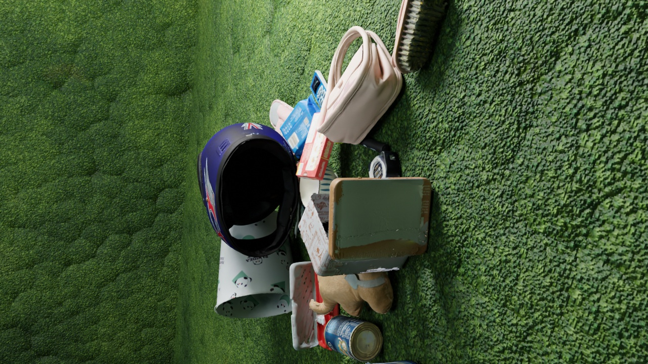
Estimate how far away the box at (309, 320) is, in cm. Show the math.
Opposite edges: (310, 261), (314, 346)
Real span across the line of sight ≈ 19.8 cm
Apparent span = √((314 − 310)² + (346 − 261)²) = 85 px
Focal length ≈ 460 px
Distance from the camera = focal length × real span ÷ apparent span = 460 × 19.8 ÷ 85 = 107.2 cm
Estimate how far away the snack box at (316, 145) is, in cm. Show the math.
Opposite edges: (322, 111), (302, 177)
Real span across the line of sight ≈ 15.2 cm
Apparent span = √((322 − 302)² + (177 − 111)²) = 69 px
Distance from the camera = focal length × real span ÷ apparent span = 460 × 15.2 ÷ 69 = 101.3 cm
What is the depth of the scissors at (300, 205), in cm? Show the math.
Opposite edges: (300, 180), (294, 237)
Real span across the line of sight ≈ 15.0 cm
Apparent span = √((300 − 294)² + (237 − 180)²) = 57 px
Distance from the camera = focal length × real span ÷ apparent span = 460 × 15.0 ÷ 57 = 121.1 cm
